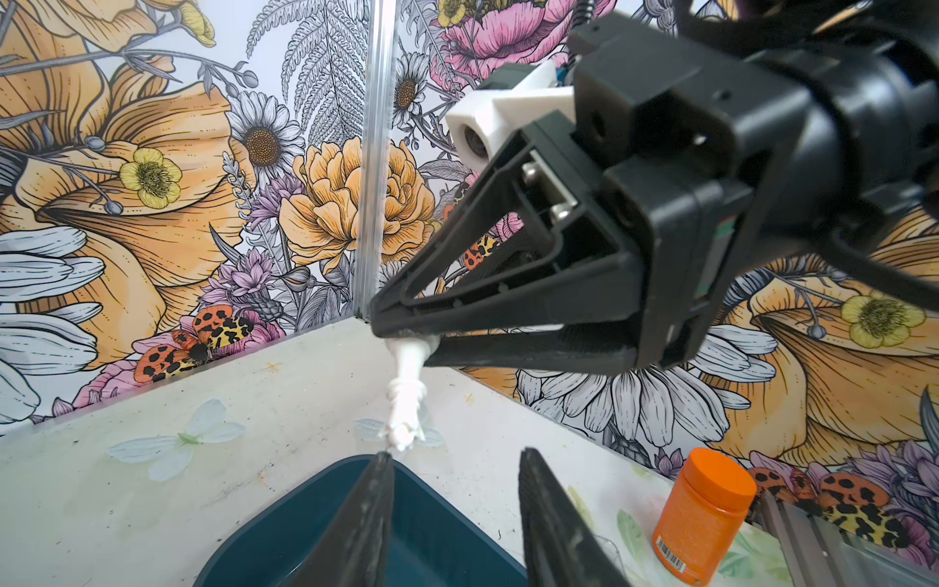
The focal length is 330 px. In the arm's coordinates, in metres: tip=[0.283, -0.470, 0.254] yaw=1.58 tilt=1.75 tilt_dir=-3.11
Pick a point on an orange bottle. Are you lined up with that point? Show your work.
Orange bottle: pixel (712, 496)
Where the gripper would land if lowered straight down: below the picture
Gap right in the picture ~ 0.252 m
Gap up in the picture ~ 0.150 m
Picture right, in the arm's axes = (cos(yaw), sin(yaw)) = (cos(1.58), sin(1.58)) = (-0.009, 1.000)
Picture up, in the arm's axes = (-sin(yaw), cos(yaw)) = (-1.000, -0.009)
Move = gap right * picture right + gap up * picture up = 0.252 * (-0.009, 1.000) + 0.150 * (-1.000, -0.009) = (-0.152, 0.251) m
Target = tip + move = (0.283, -0.470) + (-0.152, 0.251) = (0.131, -0.219) m
Length of the move = sqrt((-0.152)**2 + 0.251**2) = 0.293 m
Lined up (within 0.02 m)? 0.293 >= 0.02, so no
